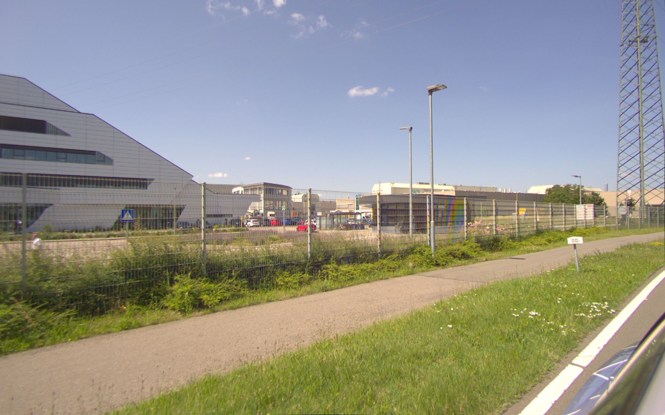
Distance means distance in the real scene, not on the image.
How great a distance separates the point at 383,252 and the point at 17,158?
210 ft

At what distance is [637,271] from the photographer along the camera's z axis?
7.74 meters

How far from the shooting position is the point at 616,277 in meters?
6.99

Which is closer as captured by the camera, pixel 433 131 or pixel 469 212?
pixel 433 131

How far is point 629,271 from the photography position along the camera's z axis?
7716 millimetres

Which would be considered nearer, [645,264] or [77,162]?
[645,264]

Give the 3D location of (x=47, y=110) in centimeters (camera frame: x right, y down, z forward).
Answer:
(-4376, -1397, 5359)

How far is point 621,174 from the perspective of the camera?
153ft

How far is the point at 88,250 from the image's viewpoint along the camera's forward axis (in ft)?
19.2

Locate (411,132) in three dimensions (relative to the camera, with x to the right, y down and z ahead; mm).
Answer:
(3576, -2919, 14698)

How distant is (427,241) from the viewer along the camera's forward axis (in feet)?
37.9

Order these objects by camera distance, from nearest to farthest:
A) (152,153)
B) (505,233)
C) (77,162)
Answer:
(505,233)
(77,162)
(152,153)

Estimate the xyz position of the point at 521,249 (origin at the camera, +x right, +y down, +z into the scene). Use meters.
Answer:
(7.82, 1.79, 13.87)

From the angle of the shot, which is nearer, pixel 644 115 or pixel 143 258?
pixel 143 258

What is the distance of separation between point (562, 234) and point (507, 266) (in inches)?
434

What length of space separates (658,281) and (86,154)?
68.4 m

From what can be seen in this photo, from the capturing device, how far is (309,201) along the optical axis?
7933 millimetres

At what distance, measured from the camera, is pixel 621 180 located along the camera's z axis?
46776 millimetres

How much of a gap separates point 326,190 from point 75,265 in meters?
5.20

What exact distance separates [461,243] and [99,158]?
6296cm

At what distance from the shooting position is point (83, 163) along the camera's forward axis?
184ft

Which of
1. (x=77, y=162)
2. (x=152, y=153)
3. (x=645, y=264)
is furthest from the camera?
(x=152, y=153)

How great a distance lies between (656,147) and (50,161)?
85622 mm
